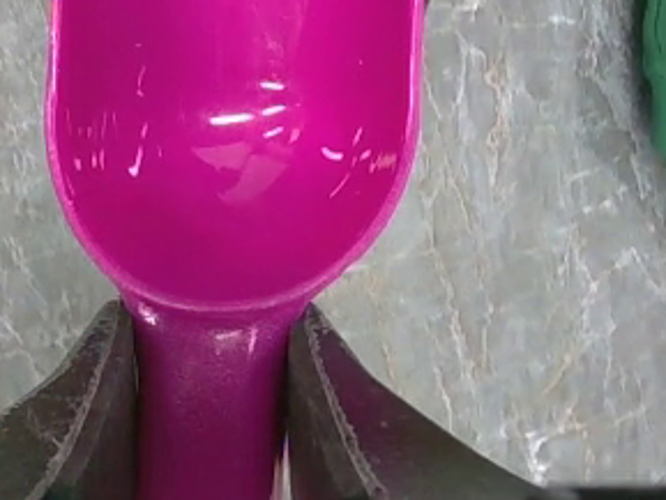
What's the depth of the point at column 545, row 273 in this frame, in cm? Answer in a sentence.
Relative to the camera, the point at column 545, row 273 sits at a depth of 37.7 cm.

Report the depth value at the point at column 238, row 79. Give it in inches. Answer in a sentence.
The depth of the point at column 238, row 79 is 5.7 in.

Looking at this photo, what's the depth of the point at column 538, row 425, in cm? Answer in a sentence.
From the viewpoint of this photo, the point at column 538, row 425 is 39.0 cm away.

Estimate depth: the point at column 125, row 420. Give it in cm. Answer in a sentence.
The point at column 125, row 420 has a depth from the camera of 11.1 cm.

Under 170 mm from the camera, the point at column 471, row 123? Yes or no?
No.

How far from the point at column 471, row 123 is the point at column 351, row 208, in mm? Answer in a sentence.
The segment joining the point at column 351, row 208 and the point at column 471, row 123 has a length of 221 mm.

